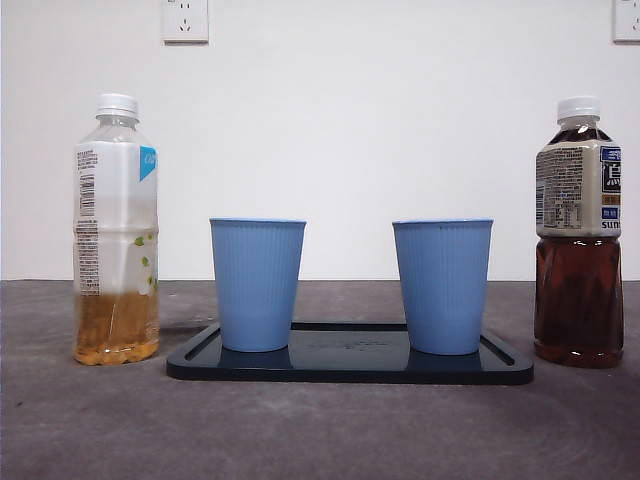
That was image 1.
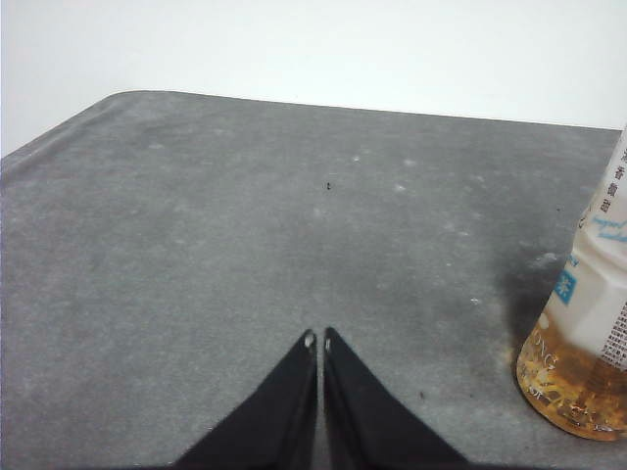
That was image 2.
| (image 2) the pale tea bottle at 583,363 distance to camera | 22.2 cm |
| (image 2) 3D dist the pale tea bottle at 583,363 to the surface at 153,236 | 31.8 cm |
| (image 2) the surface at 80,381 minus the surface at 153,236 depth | -12.2 cm |
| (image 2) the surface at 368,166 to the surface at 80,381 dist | 36.6 cm |
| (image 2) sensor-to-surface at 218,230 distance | 38.8 cm |
